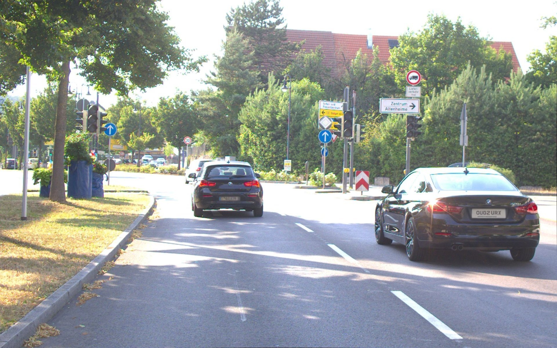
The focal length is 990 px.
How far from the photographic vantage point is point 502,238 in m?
13.5

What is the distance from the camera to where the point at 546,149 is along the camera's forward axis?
56009mm

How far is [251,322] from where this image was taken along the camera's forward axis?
9.24 m

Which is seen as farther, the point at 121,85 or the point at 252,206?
the point at 121,85

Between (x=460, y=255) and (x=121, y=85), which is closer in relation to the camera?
(x=460, y=255)

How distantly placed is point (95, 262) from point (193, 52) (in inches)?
548

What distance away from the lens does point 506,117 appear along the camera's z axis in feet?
188

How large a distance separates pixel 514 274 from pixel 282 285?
340 centimetres

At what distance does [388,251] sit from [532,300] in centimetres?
569

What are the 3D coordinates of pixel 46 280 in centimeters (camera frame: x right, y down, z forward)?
(-265, 126, 1143)

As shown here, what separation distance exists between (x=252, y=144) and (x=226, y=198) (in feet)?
163

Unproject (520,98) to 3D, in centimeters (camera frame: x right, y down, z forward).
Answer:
(1395, -410, 5694)

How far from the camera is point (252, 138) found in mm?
73654

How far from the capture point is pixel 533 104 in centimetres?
5604

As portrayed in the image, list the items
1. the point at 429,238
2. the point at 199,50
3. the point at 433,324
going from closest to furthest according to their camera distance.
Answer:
1. the point at 433,324
2. the point at 429,238
3. the point at 199,50

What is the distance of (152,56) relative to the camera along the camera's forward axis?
2715cm

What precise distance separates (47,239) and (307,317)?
7799mm

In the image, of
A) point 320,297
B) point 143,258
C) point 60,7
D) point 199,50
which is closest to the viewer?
point 320,297

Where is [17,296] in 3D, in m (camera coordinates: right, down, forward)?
(-2.63, 1.27, 10.09)

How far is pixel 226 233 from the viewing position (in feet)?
65.8

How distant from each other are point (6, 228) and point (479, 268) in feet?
30.5

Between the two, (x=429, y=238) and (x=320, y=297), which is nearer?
(x=320, y=297)

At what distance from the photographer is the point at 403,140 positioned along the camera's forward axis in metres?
61.6
